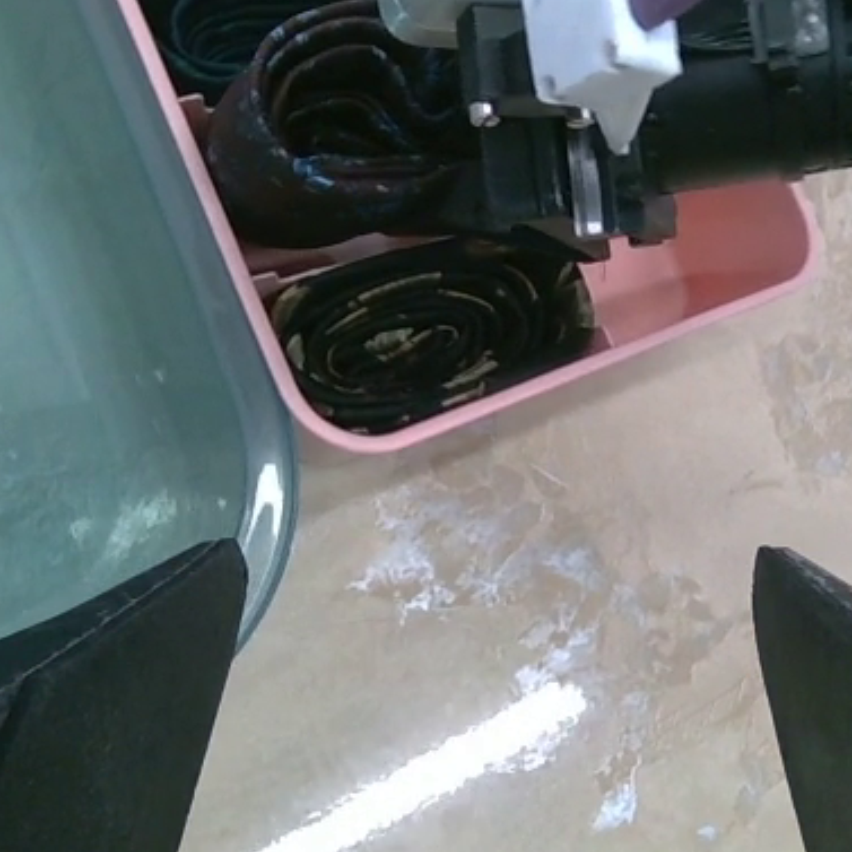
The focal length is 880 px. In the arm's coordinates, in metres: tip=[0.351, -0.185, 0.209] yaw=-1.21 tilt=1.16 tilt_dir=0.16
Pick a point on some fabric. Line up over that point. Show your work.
Fabric: pixel (396, 337)
Spot straight below the gripper: (283, 619)
Gap right in the picture ~ 0.024 m
Gap up in the picture ~ 0.099 m
Picture right, in the arm's axes = (cos(yaw), sin(yaw)) = (cos(-1.21), sin(-1.21)) = (0.353, -0.936)
Picture up, in the arm's axes = (-sin(yaw), cos(yaw)) = (0.936, 0.353)
Move = gap right * picture right + gap up * picture up = 0.024 * (0.353, -0.936) + 0.099 * (0.936, 0.353) = (0.101, 0.012) m
Goal = tip + move = (0.351, -0.185) + (0.101, 0.012) = (0.452, -0.173) m
Length of the move = sqrt(0.101**2 + 0.012**2) = 0.102 m
Already lined up (within 0.02 m)? 0.102 >= 0.02, so no
